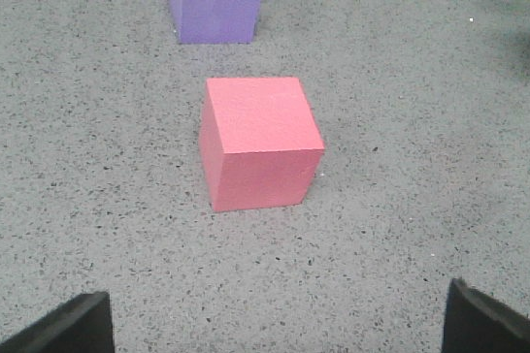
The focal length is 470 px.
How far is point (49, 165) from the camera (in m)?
0.296
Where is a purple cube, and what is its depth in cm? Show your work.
Location: (205, 21)
Endpoints: (175, 21), (255, 21)
Size in pixels = 255 - 175 = 80 px
Actual size ≈ 6.4 cm
Distance = focal length × actual size / size in pixels = 470 × 6.4 / 80 = 37.6 cm
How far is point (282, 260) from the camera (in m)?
0.292
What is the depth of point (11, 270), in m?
0.255
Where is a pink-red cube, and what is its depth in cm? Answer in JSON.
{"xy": [261, 144], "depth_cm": 26.5}
